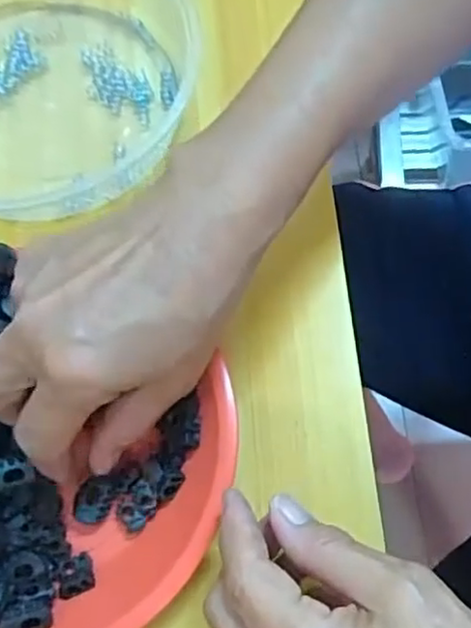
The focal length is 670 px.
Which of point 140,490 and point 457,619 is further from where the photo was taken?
point 140,490

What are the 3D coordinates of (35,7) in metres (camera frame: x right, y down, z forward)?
(-0.119, -0.186, 0.453)

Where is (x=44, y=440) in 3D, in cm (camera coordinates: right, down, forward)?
(-7.5, 5.3, 28.2)

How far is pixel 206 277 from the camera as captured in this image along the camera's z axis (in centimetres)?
26.6

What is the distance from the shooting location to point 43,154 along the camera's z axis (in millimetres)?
414

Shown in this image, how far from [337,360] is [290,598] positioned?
0.167m

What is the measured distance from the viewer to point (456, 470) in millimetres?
836

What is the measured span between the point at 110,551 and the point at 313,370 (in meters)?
0.137

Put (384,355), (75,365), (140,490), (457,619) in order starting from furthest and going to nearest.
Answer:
(384,355)
(140,490)
(75,365)
(457,619)

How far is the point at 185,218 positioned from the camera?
268 mm

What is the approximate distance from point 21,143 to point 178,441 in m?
0.208

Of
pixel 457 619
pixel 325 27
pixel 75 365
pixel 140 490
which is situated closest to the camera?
pixel 457 619

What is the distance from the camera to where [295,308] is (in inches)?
14.31

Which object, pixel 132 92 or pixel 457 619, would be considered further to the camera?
pixel 132 92

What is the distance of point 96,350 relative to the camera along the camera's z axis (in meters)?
0.260

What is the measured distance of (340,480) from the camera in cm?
33.9

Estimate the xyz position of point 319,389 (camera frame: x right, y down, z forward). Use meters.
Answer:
(0.047, 0.042, 0.359)

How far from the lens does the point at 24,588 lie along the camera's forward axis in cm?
29.8

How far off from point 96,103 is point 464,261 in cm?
25.0

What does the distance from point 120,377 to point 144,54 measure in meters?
0.243

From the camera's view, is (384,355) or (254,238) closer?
(254,238)

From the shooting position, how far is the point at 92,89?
0.423 metres

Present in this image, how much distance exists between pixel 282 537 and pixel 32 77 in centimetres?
31.6
